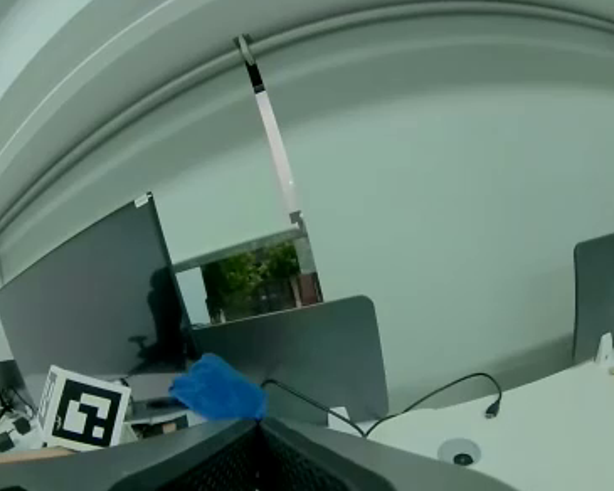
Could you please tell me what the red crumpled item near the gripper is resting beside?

The crumpled item is blue, not red.

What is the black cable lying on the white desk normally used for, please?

Carrying power or data

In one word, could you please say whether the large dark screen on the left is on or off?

Off

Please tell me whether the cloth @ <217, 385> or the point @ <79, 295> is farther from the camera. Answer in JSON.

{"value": "point @ <79, 295>"}

